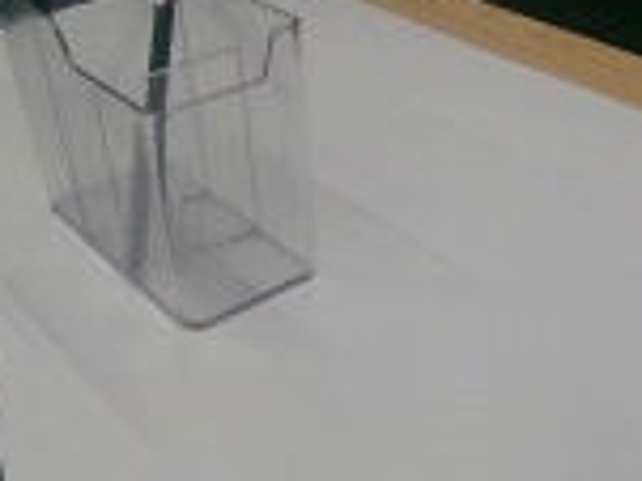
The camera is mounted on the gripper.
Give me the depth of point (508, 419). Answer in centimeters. Somewhere near 29.3 cm.
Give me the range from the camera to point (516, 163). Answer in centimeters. Depth: 43.6 cm.
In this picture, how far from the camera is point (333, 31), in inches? The camera is 23.5 in from point (333, 31).
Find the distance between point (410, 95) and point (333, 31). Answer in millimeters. That's roughly 110 mm.
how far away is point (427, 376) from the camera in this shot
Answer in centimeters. Roughly 31.2 cm.
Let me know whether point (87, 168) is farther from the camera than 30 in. no
